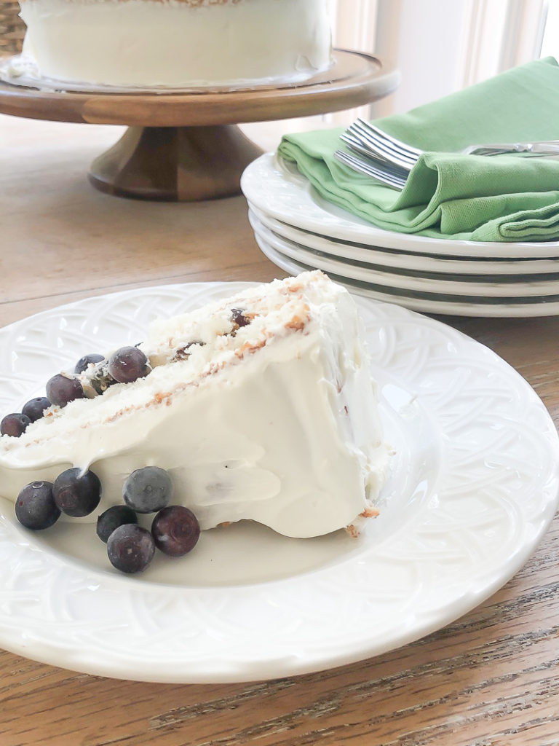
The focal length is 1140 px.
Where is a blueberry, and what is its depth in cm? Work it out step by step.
Location: (175, 530)
Endpoints: (173, 505), (177, 556)
Size in the image = √((177 - 173)² + (556 - 505)²) = 51 px
Physical size ≈ 1.7 cm
Distance from the camera = focal length · physical size / size in the image = 1140 · 1.7 / 51 = 38.0 cm
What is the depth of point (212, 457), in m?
0.387
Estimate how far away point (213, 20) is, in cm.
69.4
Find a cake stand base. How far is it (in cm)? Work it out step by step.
Location: (175, 163)
Endpoints: (89, 171), (260, 153)
Size in the image = √((260 - 89)² + (171 - 153)²) = 172 px
Physical size ≈ 11.5 cm
Distance from the camera = focal length · physical size / size in the image = 1140 · 11.5 / 172 = 76.2 cm
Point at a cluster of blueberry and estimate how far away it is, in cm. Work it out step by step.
Location: (116, 517)
Endpoints: (19, 495), (199, 532)
Size in the image = √((199 - 19)² + (532 - 495)²) = 184 px
Physical size ≈ 6.1 cm
Distance from the camera = focal length · physical size / size in the image = 1140 · 6.1 / 184 = 37.8 cm
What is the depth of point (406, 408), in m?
0.457
